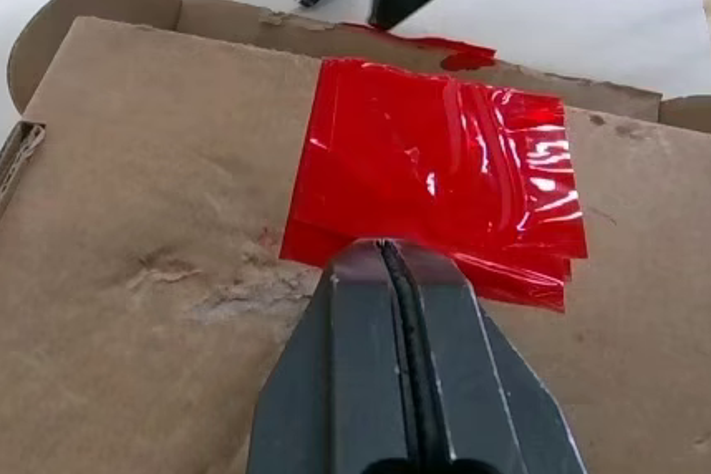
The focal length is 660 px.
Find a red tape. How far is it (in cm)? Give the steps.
Pixel: (438, 176)
Edges: (302, 156), (581, 208)
Span in the image = sqrt((581 - 302)^2 + (208 - 156)^2) = 284 px
Real span ≈ 4.9 cm
Distance from the camera = focal length * real span / span in the image = 660 * 4.9 / 284 = 11.4 cm
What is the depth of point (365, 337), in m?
0.067
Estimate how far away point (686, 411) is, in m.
0.098
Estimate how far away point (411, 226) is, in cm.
10.9
